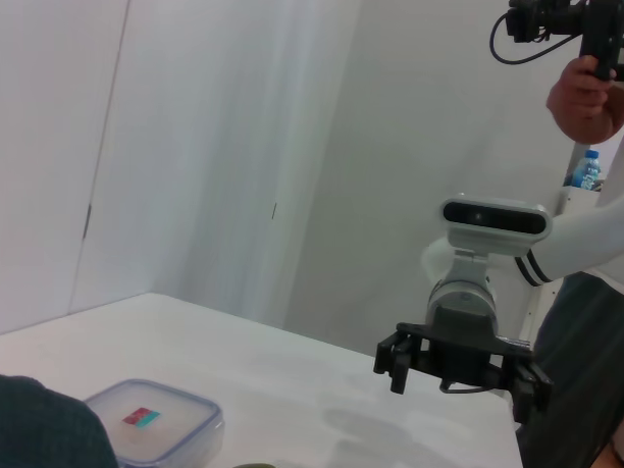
Input: farther from camera: pixel 224,362 or pixel 414,266? Answer in a sentence.
Output: Of pixel 224,362 and pixel 414,266, the more remote from the camera is pixel 414,266.
Input: Tell me how far into the scene pixel 343,149 sits, measured from the camera. Answer in a sentence.
Output: The camera's distance to pixel 343,149 comes out to 1.83 m.
Input: Is pixel 332,303 nearer than 4 m to the camera or not?
Output: yes
Input: How far back from the lens is pixel 130,417? Answer in a sentence.
Output: From the viewpoint of this photo, pixel 130,417 is 0.44 m away.
Input: What depth would a depth sensor at the camera report for pixel 448,66? Answer in a sentence.
Output: The camera's distance to pixel 448,66 comes out to 1.77 m.
Input: Along the viewing direction, how far away is pixel 426,187? Answer in a sentence.
Output: Pixel 426,187 lies at roughly 1.81 m from the camera.
Input: How far would I have to move to get from pixel 426,187 to pixel 130,417 in a straight line? Answer in a sentence.
Output: The real-world distance between pixel 426,187 and pixel 130,417 is approximately 1.47 m.
